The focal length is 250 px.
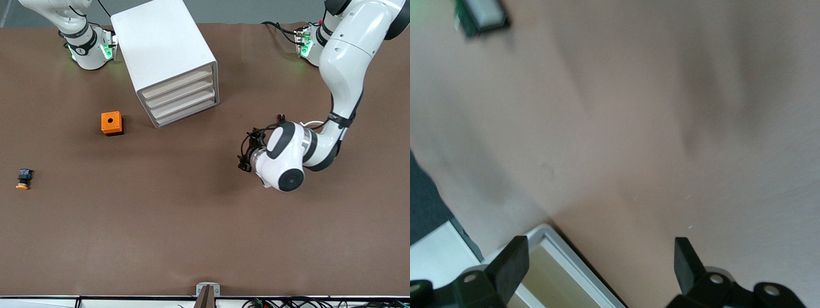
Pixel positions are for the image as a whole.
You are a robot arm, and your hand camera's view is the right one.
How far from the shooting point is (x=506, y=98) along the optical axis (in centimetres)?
28.5

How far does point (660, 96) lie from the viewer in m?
0.18

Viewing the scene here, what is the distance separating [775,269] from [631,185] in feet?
0.47

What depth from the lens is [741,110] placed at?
15.8cm

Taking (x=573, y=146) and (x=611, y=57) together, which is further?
(x=573, y=146)

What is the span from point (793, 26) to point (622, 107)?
120 mm

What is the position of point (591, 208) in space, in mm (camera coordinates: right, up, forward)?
(-31, -64, 307)

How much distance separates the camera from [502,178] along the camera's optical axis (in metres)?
0.40

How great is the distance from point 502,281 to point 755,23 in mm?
186

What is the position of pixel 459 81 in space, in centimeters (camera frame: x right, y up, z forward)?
(-20.4, 9.8, 31.9)

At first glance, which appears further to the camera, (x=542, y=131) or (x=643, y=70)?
(x=542, y=131)

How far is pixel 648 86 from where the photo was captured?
0.607ft

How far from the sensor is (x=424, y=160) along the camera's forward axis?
1.864ft

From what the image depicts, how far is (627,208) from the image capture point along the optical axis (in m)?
0.27

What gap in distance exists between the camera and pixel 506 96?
0.28 metres

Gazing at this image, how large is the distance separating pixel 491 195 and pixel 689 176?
39.2 centimetres

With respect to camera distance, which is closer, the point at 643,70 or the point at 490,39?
the point at 643,70
